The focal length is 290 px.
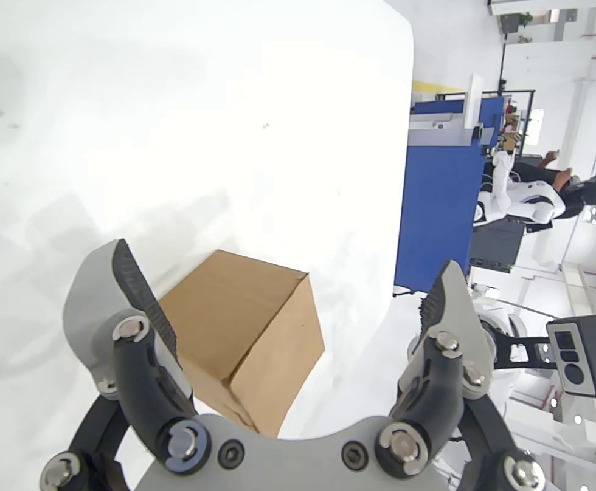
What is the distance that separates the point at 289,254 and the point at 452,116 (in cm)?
276.9

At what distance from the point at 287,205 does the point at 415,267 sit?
1.073 m

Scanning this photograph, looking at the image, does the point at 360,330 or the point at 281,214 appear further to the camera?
the point at 360,330

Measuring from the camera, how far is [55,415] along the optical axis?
14.2cm

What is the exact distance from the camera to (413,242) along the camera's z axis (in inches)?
46.94

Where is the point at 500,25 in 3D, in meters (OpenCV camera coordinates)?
(3.875, -4.230, 5.388)

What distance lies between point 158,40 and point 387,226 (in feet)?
1.658

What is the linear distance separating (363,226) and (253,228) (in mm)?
263

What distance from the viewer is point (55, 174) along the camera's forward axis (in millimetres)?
129

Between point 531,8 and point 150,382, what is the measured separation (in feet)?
23.952

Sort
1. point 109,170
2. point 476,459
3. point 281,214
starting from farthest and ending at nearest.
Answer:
point 281,214, point 109,170, point 476,459

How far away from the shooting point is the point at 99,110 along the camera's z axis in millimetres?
139

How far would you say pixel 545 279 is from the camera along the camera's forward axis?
5734 millimetres

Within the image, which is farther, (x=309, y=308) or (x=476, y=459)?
(x=309, y=308)

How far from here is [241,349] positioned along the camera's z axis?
150 millimetres

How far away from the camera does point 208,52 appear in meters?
0.185

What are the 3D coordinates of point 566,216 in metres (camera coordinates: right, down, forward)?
(1.967, -0.219, 2.074)

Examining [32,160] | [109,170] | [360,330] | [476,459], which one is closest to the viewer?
[476,459]

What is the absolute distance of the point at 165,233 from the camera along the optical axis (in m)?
0.182

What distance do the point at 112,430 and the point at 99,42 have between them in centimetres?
16.6

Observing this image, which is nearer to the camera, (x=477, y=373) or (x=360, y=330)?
(x=477, y=373)

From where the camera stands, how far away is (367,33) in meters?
0.362

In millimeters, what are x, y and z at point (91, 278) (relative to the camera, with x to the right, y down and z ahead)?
(-60, 10, 81)
